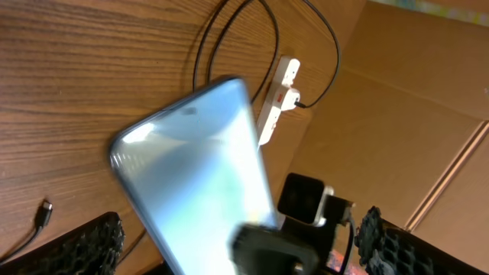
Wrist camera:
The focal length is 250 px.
### How far is the white adapter near (283, 95) from the end of the gripper fingers? Answer in a sentence.
That's about 17.3 inches.

